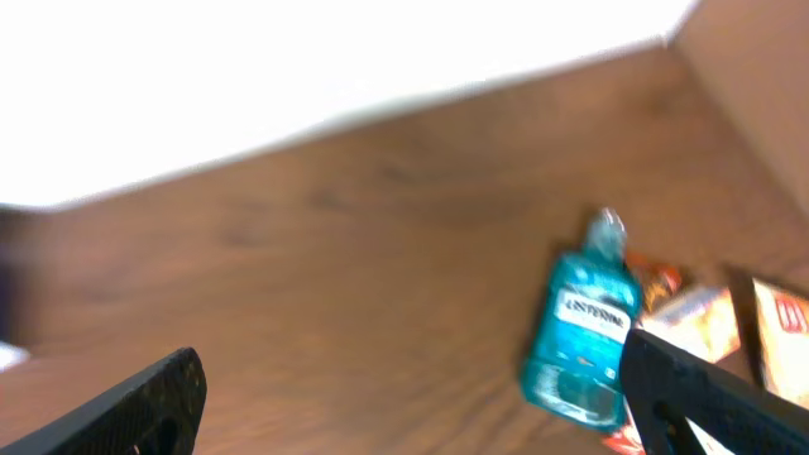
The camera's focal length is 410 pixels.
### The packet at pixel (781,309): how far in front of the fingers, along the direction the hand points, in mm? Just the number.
209

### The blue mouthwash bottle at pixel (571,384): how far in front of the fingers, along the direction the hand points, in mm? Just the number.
172

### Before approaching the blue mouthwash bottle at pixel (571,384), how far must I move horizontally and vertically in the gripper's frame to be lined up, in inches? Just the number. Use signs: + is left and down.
-5.3, 7.0

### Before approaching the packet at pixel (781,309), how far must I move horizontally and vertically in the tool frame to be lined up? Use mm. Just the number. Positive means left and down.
-315, 132

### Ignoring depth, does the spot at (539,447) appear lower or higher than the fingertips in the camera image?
lower

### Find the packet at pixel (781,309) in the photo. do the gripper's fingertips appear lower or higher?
lower

